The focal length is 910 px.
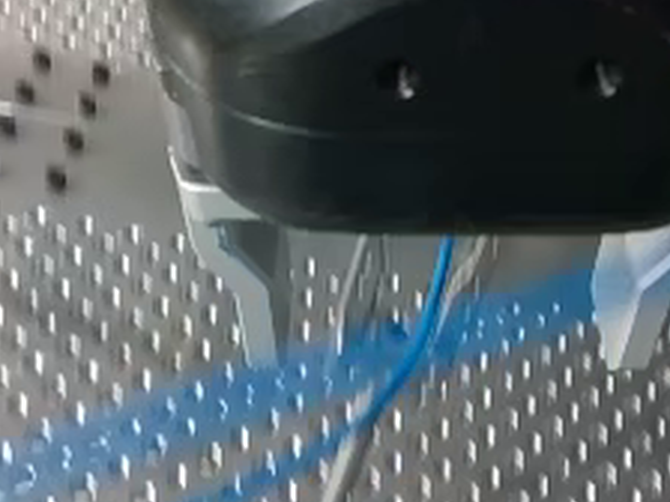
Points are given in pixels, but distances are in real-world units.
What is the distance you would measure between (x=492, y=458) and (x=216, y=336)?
123mm

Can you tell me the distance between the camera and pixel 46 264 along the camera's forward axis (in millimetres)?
388

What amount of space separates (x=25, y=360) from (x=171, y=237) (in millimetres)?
92

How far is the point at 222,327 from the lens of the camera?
38.2 centimetres

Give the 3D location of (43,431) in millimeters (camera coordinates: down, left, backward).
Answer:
(65, 104, -328)

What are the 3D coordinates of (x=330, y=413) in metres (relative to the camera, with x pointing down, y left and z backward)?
(0.065, 0.002, -0.359)

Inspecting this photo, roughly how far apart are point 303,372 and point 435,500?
7.6 cm

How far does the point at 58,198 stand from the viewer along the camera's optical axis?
418 millimetres

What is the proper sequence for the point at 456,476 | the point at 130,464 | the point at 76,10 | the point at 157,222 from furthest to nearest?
the point at 76,10 → the point at 157,222 → the point at 456,476 → the point at 130,464

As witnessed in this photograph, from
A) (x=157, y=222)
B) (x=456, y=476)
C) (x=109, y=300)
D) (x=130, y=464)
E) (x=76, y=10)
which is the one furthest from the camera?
(x=76, y=10)

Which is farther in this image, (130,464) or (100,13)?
(100,13)

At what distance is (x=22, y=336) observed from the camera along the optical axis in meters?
0.357

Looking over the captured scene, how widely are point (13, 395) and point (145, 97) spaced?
20.2 cm

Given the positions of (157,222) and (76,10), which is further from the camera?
(76,10)

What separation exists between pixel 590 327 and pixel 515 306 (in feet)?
0.124

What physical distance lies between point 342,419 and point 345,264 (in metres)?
0.091

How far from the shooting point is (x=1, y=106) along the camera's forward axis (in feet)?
1.495

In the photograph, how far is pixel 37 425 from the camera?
1.080 feet

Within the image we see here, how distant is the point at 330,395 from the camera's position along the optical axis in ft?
1.201

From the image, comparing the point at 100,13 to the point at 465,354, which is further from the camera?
the point at 100,13

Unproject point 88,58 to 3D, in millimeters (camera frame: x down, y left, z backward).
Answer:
(-103, 132, -500)

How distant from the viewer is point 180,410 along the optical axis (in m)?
0.344

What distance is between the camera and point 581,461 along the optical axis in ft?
1.209
